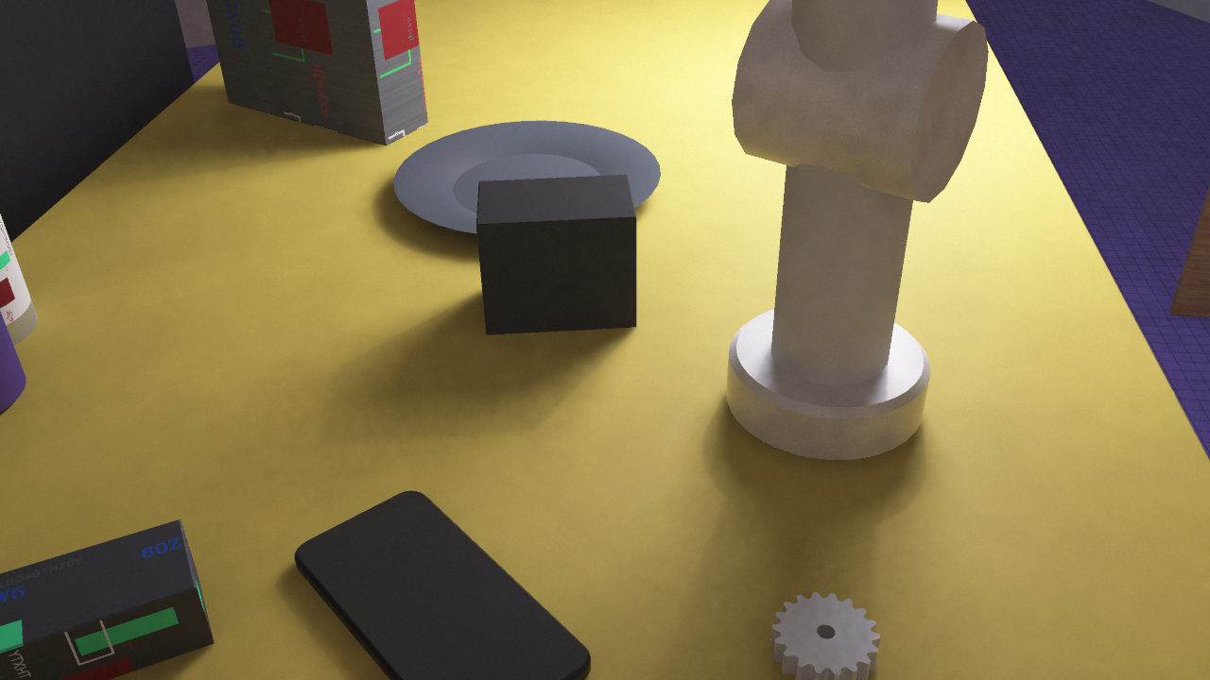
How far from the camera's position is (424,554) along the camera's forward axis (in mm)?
507

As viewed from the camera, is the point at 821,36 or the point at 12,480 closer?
the point at 821,36

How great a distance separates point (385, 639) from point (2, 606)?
15.5 cm

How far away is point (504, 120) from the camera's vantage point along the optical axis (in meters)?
0.954

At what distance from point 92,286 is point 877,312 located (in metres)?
0.512

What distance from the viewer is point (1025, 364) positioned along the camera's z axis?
2.096 ft

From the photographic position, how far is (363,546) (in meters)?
0.512

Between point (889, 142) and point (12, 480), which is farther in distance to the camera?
point (12, 480)

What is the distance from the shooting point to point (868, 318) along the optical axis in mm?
545

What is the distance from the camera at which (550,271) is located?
2.136 feet

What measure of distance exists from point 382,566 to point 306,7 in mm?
550

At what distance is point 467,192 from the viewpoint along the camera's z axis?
829 millimetres

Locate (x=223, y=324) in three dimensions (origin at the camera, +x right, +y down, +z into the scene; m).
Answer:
(-0.240, -0.010, 0.689)

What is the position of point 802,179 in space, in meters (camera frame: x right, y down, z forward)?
(0.093, -0.075, 0.516)

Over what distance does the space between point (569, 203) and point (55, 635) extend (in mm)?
353

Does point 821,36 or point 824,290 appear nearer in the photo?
point 821,36

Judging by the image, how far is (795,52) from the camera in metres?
0.485
